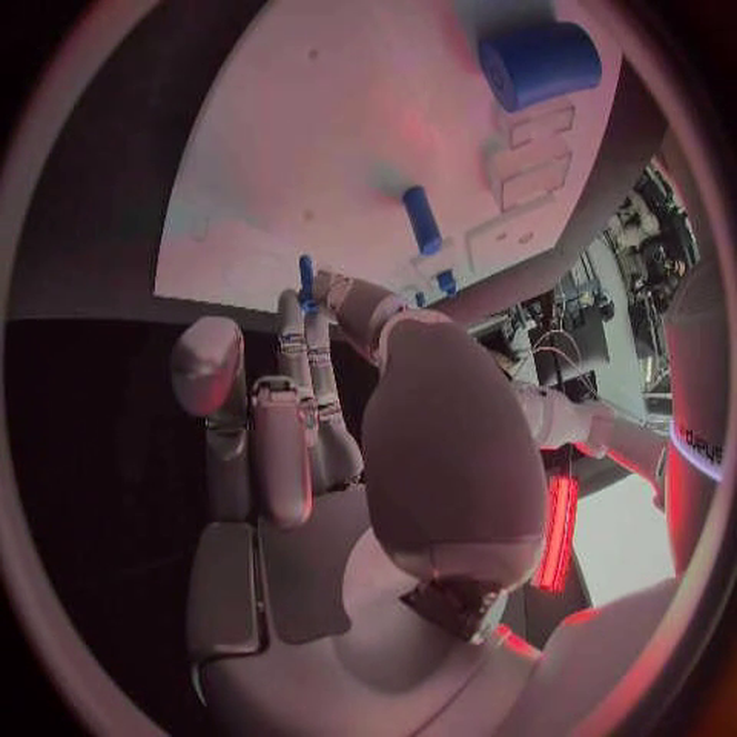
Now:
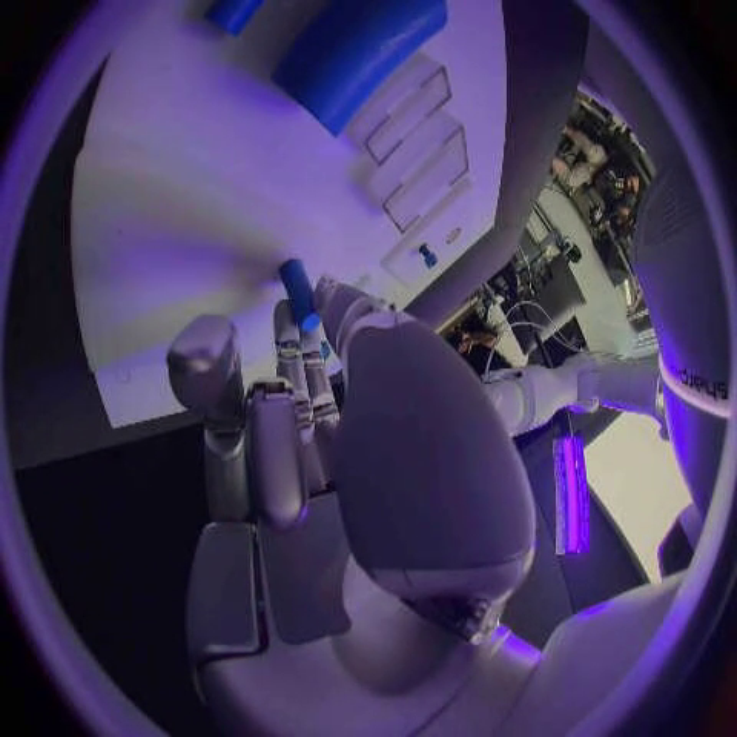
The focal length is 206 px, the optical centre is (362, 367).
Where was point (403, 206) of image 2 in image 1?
[511, 190]
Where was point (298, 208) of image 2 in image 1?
[440, 146]
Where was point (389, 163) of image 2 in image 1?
[518, 152]
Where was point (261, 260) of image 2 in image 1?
[392, 174]
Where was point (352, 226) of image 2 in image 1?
[465, 187]
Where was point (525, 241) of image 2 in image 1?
[566, 280]
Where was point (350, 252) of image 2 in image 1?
[452, 210]
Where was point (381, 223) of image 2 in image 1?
[483, 198]
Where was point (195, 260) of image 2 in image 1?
[344, 136]
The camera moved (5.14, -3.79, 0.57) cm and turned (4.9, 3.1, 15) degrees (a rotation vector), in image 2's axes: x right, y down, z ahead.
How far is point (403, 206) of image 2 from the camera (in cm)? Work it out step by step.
Same point in image 1: (511, 190)
Lens distortion: too large to triangulate
Depth ≈ 12.2 cm
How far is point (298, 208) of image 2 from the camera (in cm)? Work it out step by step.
Same point in image 1: (440, 146)
Lens distortion: too large to triangulate
Depth ≈ 10.2 cm
